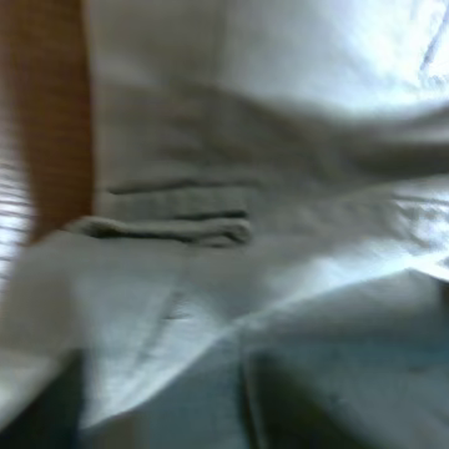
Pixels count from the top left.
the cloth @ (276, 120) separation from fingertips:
8.6 centimetres
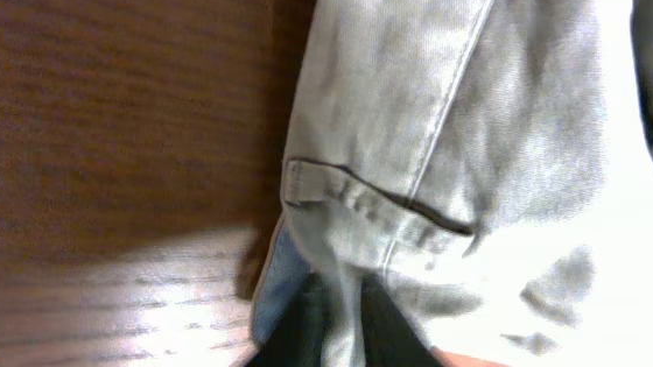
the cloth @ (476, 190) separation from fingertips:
4.4 centimetres
